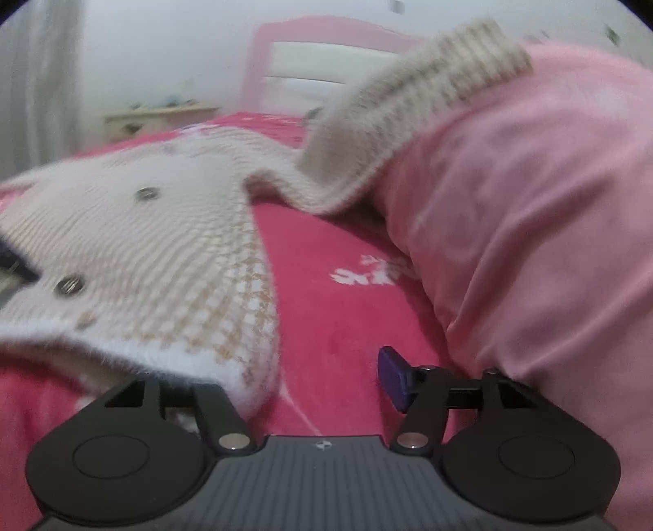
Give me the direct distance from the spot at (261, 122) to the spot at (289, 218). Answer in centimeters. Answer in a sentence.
Measured point to point, the spot at (261, 122) and the spot at (289, 218) are 94.0 centimeters apart.

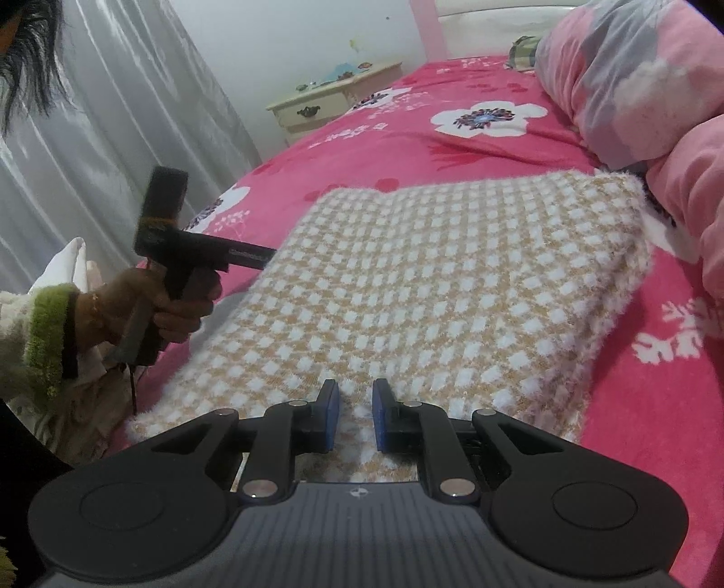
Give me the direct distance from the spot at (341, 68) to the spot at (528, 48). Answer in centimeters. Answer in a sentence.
Measured point to point, the spot at (341, 68) and the spot at (528, 48) are 79.6 centimeters apart.

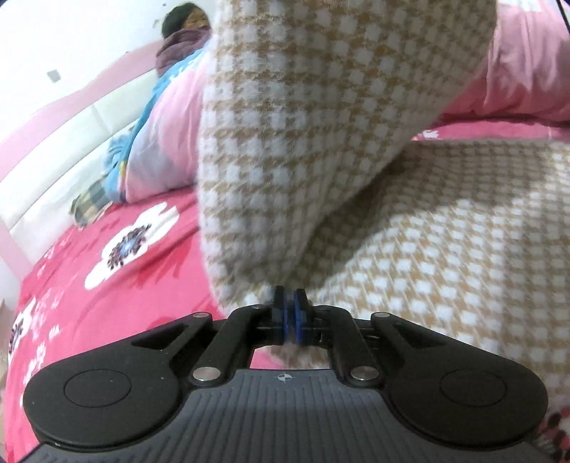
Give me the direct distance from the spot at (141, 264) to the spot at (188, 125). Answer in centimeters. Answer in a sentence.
Measured point to point, the spot at (141, 264) and the spot at (188, 125) are 22.8 centimeters apart.

